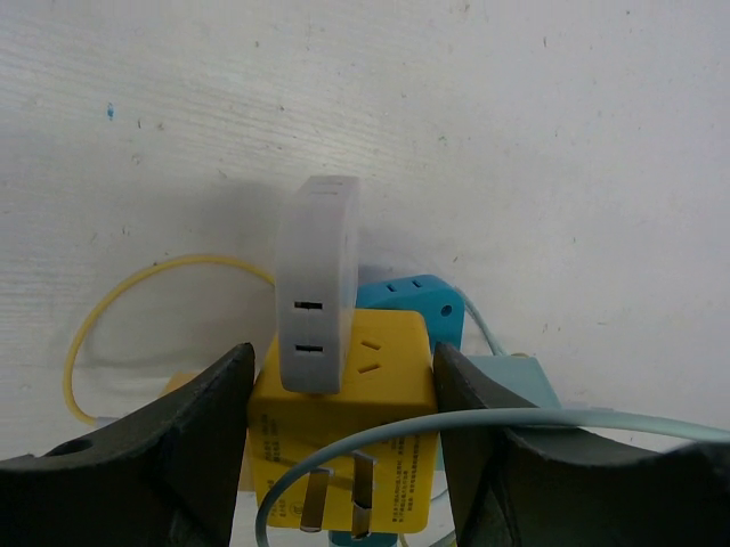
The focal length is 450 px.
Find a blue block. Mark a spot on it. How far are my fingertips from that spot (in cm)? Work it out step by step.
Where the fingertips would meet: pixel (347, 350), depth ≈ 14.8 cm
Blue block: pixel (427, 295), depth ≈ 20.1 cm
Forward = object depth − fingertip depth = 20.1 − 14.8 = 5.3 cm
Right of the fingertips ≈ 3.3 cm
Down from the fingertips ≈ -1.6 cm
Straight-line distance = √(forward² + right² + down²) = √(5.3² + 3.3² + (-1.6)²) = 6.4 cm
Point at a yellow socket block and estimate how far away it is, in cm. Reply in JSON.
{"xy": [389, 376], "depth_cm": 13.7}
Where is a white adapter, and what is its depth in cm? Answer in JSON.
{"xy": [317, 227], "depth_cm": 11.1}
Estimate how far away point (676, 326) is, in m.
0.395
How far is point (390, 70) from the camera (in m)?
0.221
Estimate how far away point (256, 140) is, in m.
0.201
